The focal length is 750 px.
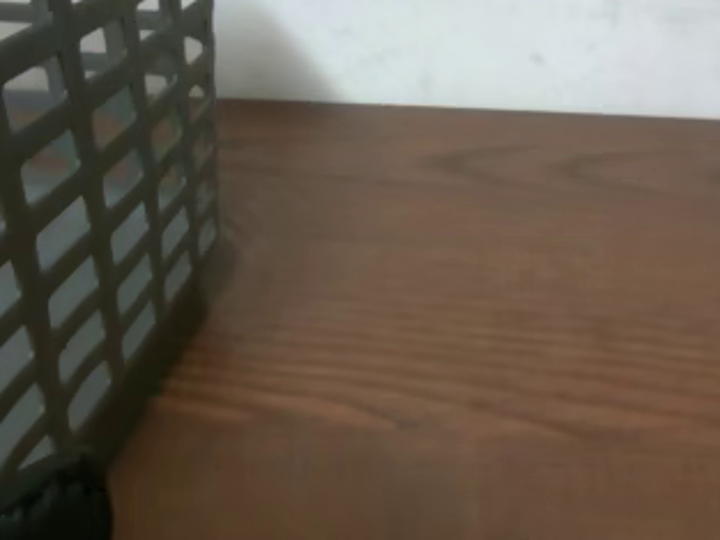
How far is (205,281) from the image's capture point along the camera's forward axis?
42.3 cm

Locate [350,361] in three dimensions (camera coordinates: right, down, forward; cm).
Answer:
(-0.3, 4.3, 36.2)

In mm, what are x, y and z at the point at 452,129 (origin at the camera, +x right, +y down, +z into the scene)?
(72, -109, 571)

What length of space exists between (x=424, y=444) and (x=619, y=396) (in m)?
0.09

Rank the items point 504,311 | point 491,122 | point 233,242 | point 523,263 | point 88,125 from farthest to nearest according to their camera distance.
point 491,122 > point 233,242 > point 523,263 > point 504,311 > point 88,125

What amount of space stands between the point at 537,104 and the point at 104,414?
0.42 m

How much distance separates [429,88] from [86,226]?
0.40 metres

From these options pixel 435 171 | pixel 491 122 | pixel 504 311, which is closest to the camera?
pixel 504 311

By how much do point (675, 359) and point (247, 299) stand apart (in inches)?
8.66

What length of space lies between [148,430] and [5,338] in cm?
12.3

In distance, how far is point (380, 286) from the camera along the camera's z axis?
1.350 feet

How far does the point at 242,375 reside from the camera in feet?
1.18

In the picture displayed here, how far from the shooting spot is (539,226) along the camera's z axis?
0.45 metres

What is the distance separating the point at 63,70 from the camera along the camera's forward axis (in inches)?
8.74

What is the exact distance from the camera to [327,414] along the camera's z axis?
335mm

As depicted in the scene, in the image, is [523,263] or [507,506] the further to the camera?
[523,263]

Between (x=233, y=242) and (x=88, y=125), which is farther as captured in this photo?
(x=233, y=242)

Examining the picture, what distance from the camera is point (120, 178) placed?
0.894 ft

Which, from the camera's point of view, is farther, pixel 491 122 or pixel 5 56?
pixel 491 122

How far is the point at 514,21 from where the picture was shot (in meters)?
0.55

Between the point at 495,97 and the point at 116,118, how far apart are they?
0.39 meters

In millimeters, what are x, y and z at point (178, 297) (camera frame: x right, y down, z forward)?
(-78, 12, 342)

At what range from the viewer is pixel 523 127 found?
0.57 meters
